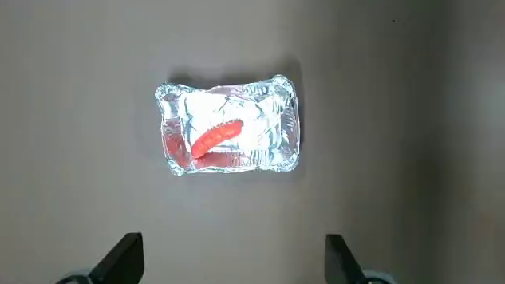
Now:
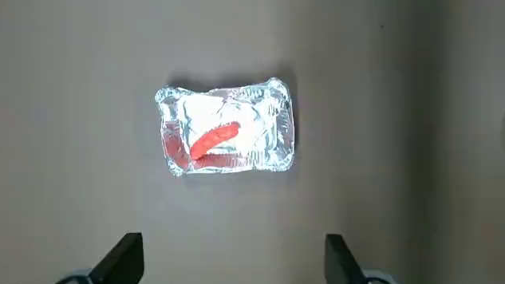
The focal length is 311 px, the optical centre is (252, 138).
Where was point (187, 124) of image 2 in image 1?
[189, 122]
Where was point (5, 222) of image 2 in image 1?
[3, 220]
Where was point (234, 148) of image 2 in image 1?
[237, 147]
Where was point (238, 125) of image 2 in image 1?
[242, 123]
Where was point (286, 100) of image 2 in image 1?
[291, 98]
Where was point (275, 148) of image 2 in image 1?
[279, 147]
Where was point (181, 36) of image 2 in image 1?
[182, 30]
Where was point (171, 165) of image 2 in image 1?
[171, 164]
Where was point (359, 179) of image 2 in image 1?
[365, 179]
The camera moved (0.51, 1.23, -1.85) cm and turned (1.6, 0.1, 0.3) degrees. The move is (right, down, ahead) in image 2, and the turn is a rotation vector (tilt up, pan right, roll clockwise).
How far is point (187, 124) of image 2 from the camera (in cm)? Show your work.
Same point in image 1: (189, 122)
Lens distortion: small
Corrected for the turn = (189, 122) rotated by (-1.6, -0.1, -0.3) degrees = (188, 131)
Disparity in y = 131 − 124 = 7 px, too small to triangulate
Depth by eye ≈ 55.6 cm
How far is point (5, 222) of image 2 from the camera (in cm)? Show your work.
Same point in image 1: (3, 220)
Lens distortion: small
Corrected for the turn = (3, 220) rotated by (-1.6, -0.1, -0.3) degrees = (1, 231)
Disparity in y = 231 − 222 = 9 px, too small to triangulate
Depth by eye ≈ 60.9 cm
